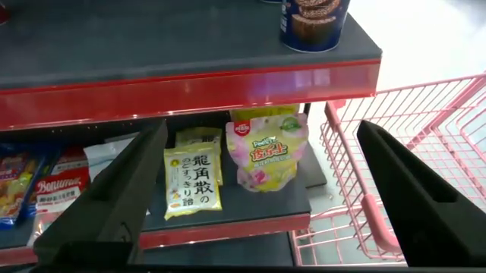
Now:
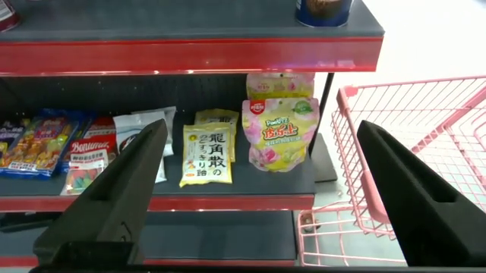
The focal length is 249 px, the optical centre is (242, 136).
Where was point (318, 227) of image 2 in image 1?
[313, 235]
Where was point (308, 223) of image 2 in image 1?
[303, 233]
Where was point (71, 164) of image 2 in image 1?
[38, 207]
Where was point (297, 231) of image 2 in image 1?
[292, 244]
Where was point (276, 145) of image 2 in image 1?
[266, 165]
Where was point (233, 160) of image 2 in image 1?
[221, 183]
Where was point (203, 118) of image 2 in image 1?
[184, 139]
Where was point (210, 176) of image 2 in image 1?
[198, 204]
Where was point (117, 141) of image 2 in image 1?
[90, 175]
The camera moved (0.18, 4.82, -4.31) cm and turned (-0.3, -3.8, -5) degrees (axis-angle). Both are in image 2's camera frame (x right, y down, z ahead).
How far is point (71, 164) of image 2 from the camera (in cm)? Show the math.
In image 1: (38, 207)
Lens distortion: small
With the camera's turn undone = (38, 207) rotated by (0.3, 3.8, 5) degrees = (59, 186)
Shift in y = 186 - 164 = 22 px
Pixels from centre = 186 - 136 = 50 px
Depth = (focal length * move down - pixels from centre * move ahead) / shift = (249 * 4.82 - 50 * (-4.31)) / 22 = (1200.18 - (-215.5)) / 22 = 1415.68 / 22 = 64.3 cm
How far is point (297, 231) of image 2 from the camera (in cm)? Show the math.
In image 1: (292, 244)
Lens distortion: small
With the camera's turn undone = (292, 244) rotated by (0.3, 3.8, 5) degrees = (300, 249)
Shift in y = 249 - 231 = 18 px
Pixels from centre = 249 - 136 = 113 px
Depth = (focal length * move down - pixels from centre * move ahead) / shift = (249 * 4.82 - 113 * (-4.31)) / 18 = (1200.18 - (-487.03)) / 18 = 1687.21 / 18 = 93.7 cm
